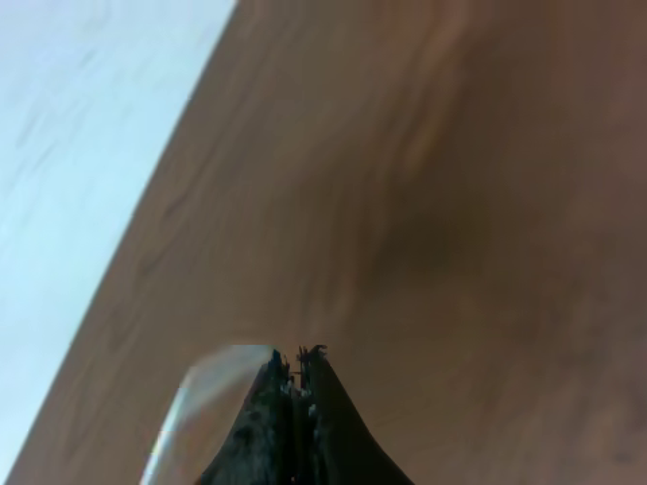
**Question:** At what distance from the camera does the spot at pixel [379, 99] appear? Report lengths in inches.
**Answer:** Maybe 15 inches.

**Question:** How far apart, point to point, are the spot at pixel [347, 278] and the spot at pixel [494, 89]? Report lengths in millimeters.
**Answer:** About 172 millimeters, straight-line.

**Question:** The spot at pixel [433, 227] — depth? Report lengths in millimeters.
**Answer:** It's roughly 314 millimeters from the lens.

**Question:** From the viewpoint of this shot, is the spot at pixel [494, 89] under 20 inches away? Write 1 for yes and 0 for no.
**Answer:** 1

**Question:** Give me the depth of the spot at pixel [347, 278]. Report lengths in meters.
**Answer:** The spot at pixel [347, 278] sits about 0.34 meters away.

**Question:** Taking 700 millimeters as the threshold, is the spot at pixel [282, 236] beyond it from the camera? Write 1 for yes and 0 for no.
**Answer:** 0

